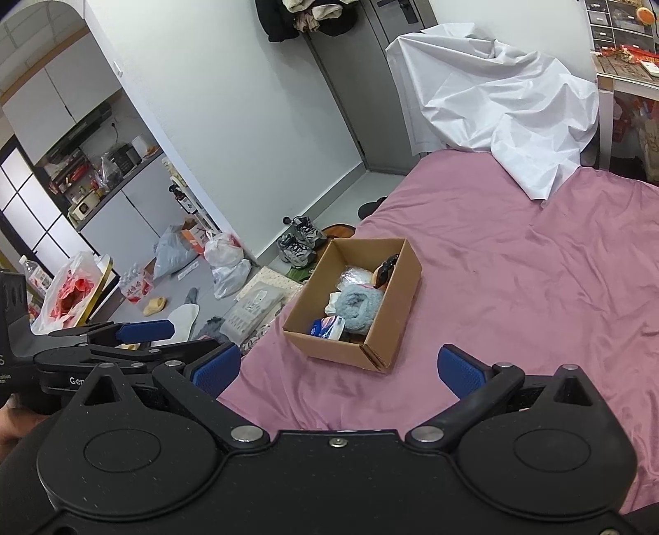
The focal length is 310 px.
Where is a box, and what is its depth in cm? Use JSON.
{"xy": [376, 353], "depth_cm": 40.5}
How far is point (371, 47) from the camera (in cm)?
117.9
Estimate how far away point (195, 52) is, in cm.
102.8
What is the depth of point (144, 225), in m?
2.177
